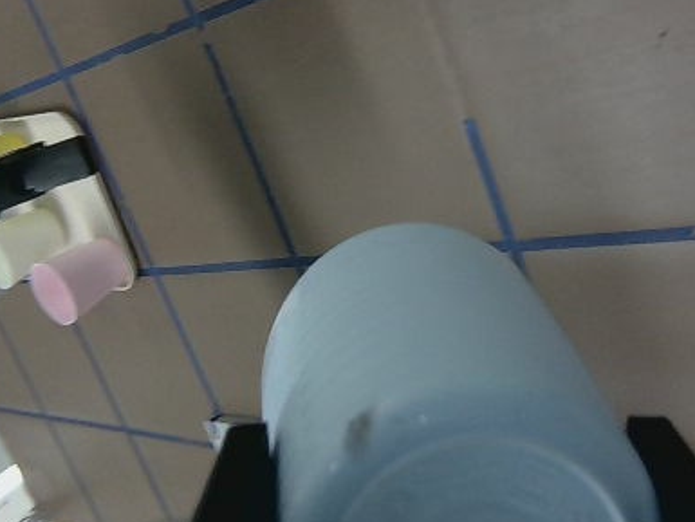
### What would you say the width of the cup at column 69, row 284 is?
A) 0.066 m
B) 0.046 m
A

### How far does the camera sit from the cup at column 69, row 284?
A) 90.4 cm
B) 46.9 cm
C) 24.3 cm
A

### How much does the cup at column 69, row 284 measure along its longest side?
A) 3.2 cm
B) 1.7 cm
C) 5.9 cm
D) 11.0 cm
D

